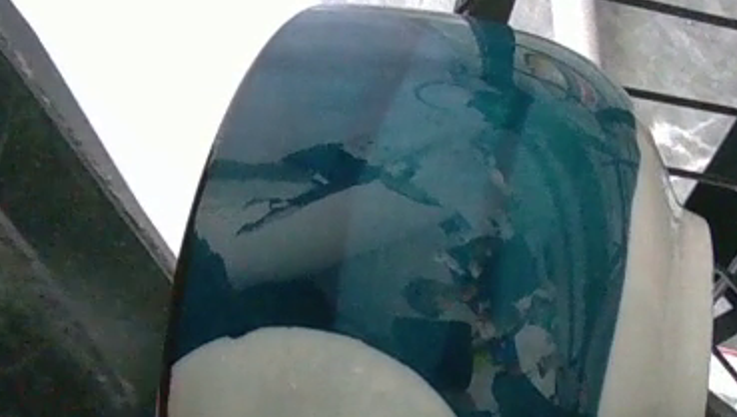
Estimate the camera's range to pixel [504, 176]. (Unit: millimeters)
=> 99 mm
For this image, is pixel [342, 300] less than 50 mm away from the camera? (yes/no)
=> no
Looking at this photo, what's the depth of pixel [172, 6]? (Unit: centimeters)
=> 82.6 cm
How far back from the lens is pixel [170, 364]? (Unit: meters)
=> 0.097 m
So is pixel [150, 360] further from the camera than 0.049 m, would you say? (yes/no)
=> yes
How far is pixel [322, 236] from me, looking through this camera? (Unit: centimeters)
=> 9.6 cm
